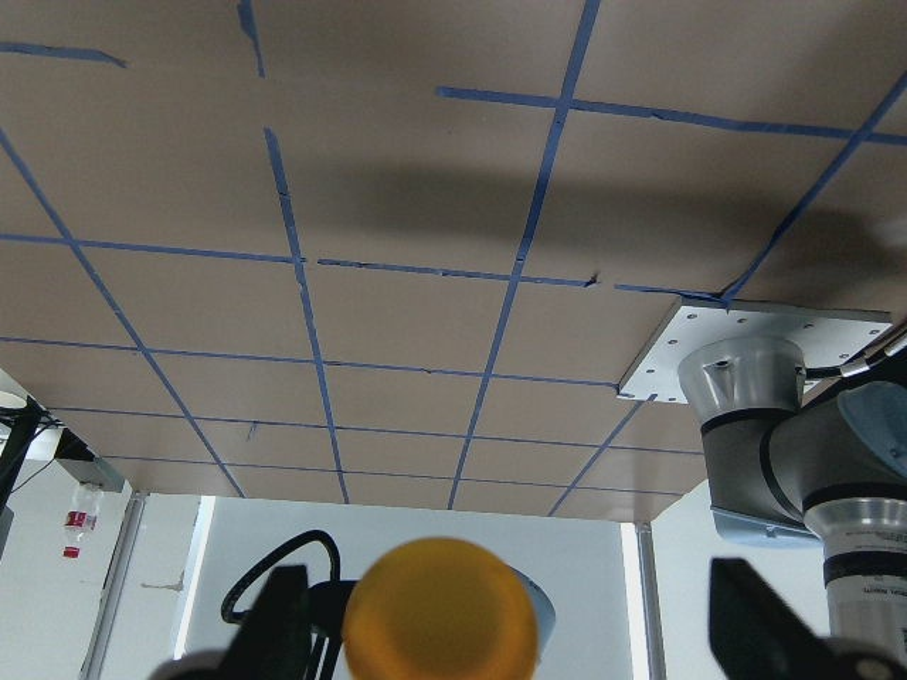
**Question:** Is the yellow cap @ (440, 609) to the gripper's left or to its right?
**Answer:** left

